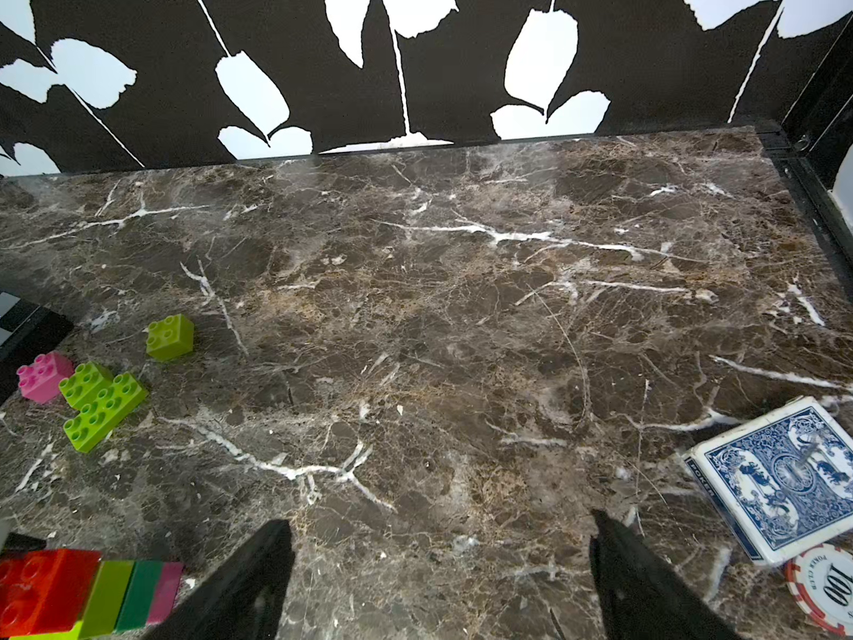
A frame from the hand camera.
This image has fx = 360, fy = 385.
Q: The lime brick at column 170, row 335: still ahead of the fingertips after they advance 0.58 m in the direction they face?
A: No
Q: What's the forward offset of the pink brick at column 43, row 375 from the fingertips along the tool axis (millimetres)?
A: 214 mm
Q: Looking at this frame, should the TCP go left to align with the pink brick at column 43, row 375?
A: Yes
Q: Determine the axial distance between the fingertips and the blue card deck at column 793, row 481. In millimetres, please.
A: 97 mm
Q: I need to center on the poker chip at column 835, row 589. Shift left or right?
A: Right
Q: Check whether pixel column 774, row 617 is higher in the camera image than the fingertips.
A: No
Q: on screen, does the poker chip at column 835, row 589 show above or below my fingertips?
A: Below
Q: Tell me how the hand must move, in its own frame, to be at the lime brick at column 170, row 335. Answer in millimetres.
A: Left: 254 mm; down: 69 mm; forward: 234 mm
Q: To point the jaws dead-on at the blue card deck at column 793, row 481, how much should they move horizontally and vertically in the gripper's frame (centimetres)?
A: Right: 21.7 cm; down: 8.9 cm
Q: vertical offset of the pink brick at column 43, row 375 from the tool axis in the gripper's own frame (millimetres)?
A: Down: 97 mm
